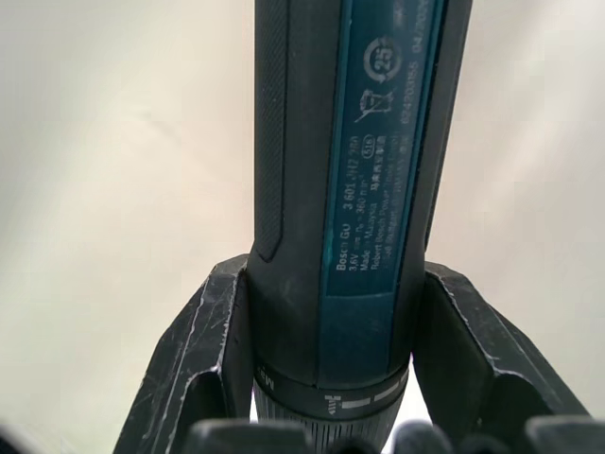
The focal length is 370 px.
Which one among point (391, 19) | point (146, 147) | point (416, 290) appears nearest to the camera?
point (391, 19)

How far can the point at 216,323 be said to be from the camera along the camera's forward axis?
0.064m

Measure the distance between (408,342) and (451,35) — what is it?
0.059 metres

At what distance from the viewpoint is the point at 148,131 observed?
0.481ft

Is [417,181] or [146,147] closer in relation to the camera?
[417,181]

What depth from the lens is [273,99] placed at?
60 mm

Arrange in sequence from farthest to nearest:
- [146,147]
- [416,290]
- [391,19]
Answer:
[146,147], [416,290], [391,19]

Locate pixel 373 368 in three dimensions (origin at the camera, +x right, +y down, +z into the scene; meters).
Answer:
(0.014, 0.028, 0.075)

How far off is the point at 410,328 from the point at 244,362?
0.115 feet

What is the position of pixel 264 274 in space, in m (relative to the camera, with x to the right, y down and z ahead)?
(-0.008, 0.009, 0.072)

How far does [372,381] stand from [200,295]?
0.039 metres

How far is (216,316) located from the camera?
6.5 cm

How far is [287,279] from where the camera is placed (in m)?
0.068

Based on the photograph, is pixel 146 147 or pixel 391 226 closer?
pixel 391 226

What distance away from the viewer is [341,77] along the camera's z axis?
0.056m

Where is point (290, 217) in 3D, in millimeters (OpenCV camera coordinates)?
(-2, -2, 64)

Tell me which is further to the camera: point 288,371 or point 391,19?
point 288,371

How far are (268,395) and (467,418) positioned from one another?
40 millimetres

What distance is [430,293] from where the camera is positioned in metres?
0.075

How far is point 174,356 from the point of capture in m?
0.061

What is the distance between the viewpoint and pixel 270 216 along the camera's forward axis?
66mm

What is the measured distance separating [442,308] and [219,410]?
0.044 m
